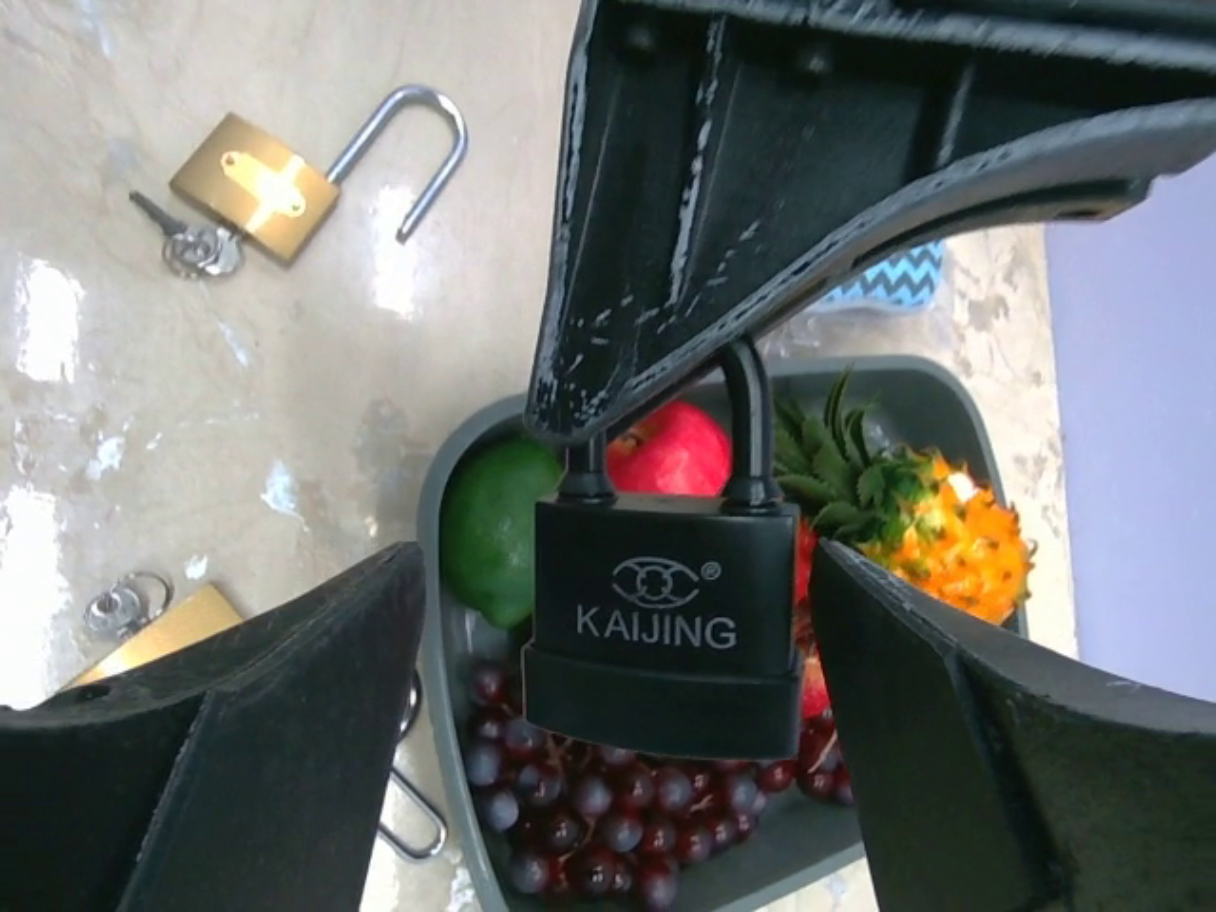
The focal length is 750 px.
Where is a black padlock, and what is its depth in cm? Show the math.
Pixel: (660, 650)
Opposite edges: (536, 550), (795, 550)
Apparent span = 795 - 536 = 259 px
Physical span ~ 5.0 cm
Depth = focal length * physical span / apparent span = 750 * 5.0 / 259 = 14.5 cm
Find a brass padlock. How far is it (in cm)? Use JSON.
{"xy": [247, 179], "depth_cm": 33.5}
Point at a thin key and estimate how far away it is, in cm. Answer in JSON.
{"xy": [171, 227], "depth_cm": 33.0}
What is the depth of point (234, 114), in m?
0.34
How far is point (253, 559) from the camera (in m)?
0.33
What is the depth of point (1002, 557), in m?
0.39
